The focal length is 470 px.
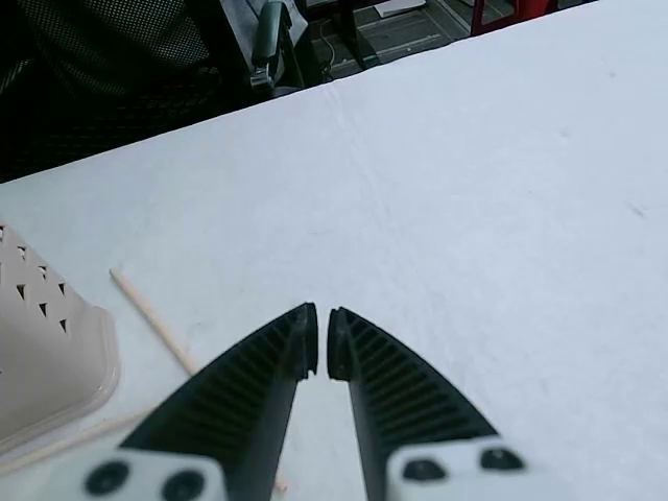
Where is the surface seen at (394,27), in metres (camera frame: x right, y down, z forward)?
(0.175, -0.791, 1.673)

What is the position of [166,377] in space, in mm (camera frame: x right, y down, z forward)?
(-99, 70, 263)

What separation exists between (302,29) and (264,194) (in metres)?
0.74

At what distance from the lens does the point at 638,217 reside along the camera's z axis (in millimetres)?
274

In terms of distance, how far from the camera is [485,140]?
333mm

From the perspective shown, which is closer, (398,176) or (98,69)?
(398,176)

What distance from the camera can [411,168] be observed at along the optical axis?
329 mm

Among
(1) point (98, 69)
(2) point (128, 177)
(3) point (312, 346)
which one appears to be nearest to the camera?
(3) point (312, 346)

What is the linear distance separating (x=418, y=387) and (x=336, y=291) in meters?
0.18

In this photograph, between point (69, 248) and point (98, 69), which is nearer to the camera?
point (69, 248)

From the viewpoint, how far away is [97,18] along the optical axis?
1.844ft

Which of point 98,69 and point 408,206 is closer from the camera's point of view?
point 408,206

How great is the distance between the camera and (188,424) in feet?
0.29

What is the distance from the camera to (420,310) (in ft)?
0.86

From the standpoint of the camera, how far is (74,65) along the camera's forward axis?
1.986ft

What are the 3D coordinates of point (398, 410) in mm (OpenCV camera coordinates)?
(11, 32, 95)

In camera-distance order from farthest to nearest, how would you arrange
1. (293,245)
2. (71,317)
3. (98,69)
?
(98,69), (293,245), (71,317)

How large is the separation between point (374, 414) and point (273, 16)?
2.710 feet

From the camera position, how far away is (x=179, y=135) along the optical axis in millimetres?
396

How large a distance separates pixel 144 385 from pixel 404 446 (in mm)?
219

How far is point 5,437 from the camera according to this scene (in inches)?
9.67

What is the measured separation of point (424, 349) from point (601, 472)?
93mm

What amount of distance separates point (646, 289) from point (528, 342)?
2.74 inches
